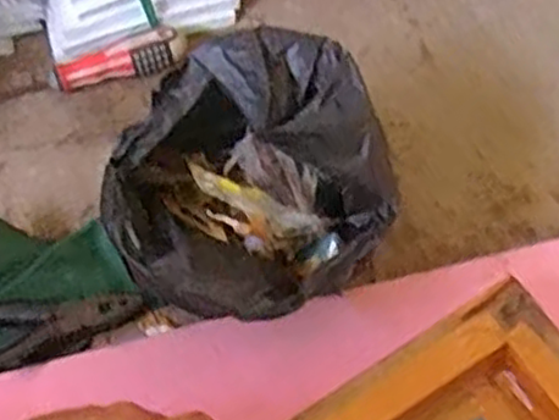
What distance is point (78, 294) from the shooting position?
1.856ft

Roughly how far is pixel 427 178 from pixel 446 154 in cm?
3.0

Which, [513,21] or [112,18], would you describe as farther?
[513,21]

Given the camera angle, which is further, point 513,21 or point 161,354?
point 513,21

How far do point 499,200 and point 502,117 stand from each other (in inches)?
3.15

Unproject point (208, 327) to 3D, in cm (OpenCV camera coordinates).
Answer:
(-4.8, 7.9, 55.4)

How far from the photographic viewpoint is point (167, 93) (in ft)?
1.665

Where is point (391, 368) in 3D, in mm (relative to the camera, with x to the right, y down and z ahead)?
(70, 99, 519)

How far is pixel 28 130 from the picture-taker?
640 mm

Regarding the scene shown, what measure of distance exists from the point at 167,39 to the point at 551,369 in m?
0.370

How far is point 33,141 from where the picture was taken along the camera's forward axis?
2.092 feet

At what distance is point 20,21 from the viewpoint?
0.663 metres

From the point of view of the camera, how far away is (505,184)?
65.4cm

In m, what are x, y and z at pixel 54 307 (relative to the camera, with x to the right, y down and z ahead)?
(-0.154, 0.066, 0.563)

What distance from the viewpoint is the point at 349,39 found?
27.61 inches

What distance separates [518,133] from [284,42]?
0.264 meters

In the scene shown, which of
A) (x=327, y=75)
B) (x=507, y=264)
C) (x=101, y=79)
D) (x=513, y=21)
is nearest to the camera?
(x=327, y=75)

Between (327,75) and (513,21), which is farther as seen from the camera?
(513,21)

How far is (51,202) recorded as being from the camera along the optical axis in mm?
627

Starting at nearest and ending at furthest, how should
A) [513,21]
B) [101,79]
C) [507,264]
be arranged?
[507,264]
[101,79]
[513,21]

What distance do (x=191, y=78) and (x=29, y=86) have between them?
202 mm

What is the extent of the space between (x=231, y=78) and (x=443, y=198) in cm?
22.4

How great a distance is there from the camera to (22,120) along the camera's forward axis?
2.105 ft
